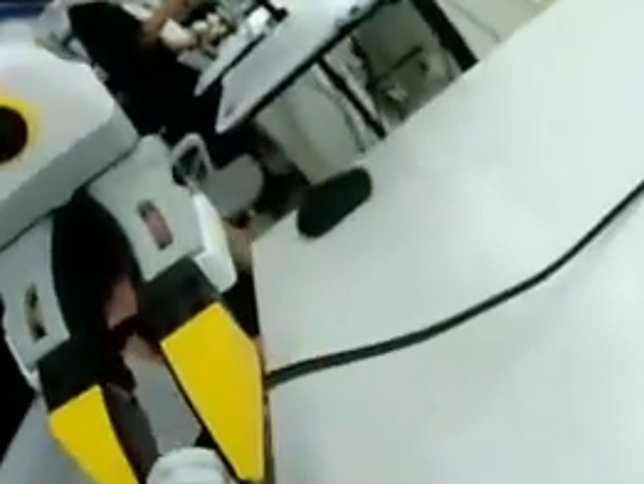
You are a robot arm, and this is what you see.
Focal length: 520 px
Q1. Taking pixel (x=166, y=349) as the closer one, how much farther is pixel (x=507, y=206), in cm? Just the number.
A1. 24.8

Q2. Camera-to-pixel (x=378, y=171) range, in cm? Just the number.
A2. 59.3

Q3. how far pixel (x=497, y=33) from pixel (x=297, y=124)
[cm] Just the number.
A3. 95.1

Q4. What's the camera depth reading for pixel (x=297, y=124), in cm? Just the number.
A4. 178.0

Q5. Depth estimate for pixel (x=452, y=477), please. [cm] Just the number.
A5. 26.5

Q6. Estimate how far from the lens pixel (x=618, y=374) is. [cm] Just the number.
A6. 24.5

